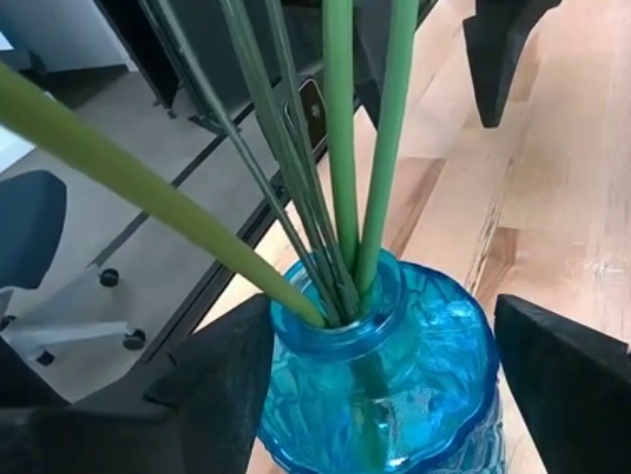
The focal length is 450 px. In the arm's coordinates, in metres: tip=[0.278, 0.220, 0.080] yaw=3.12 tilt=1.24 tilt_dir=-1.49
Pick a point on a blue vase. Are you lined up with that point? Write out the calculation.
Blue vase: pixel (382, 406)
Where the gripper would land if it went straight down: (392, 309)
Error right in the picture ≈ -0.006 m
Error up in the picture ≈ -0.022 m
Picture right, in the arm's axes = (cos(yaw), sin(yaw)) = (cos(3.12), sin(3.12)) = (-1.000, 0.022)
Picture up, in the arm's axes = (-sin(yaw), cos(yaw)) = (-0.022, -1.000)
Move = error right × picture right + error up × picture up = -0.006 × (-1.000, 0.022) + (-0.022) × (-0.022, -1.000) = (0.006, 0.022) m
New position = tip + move = (0.278, 0.220) + (0.006, 0.022) = (0.284, 0.242) m
Length of the move = √(0.006² + 0.022²) = 0.023 m
Lined up (within 0.02 m)? 0.023 ≥ 0.02, so no
